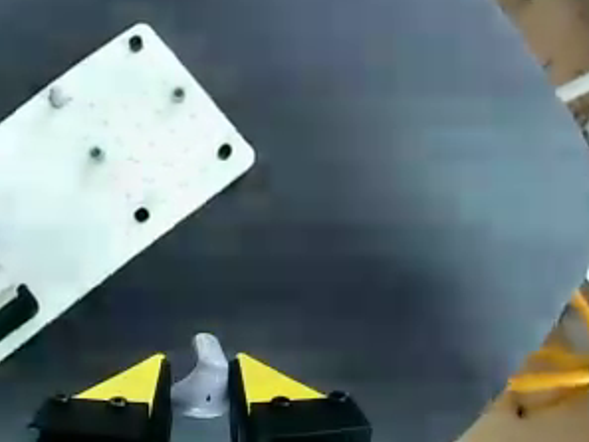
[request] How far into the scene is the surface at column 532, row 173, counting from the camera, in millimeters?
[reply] 416
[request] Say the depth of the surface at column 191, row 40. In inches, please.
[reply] 13.1
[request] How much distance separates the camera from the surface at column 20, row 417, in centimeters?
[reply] 26.7
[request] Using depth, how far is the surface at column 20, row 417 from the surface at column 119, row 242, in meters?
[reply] 0.178
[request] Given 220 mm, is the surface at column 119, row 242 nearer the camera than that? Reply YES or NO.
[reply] NO
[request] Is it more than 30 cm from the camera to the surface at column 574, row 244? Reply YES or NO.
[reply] YES
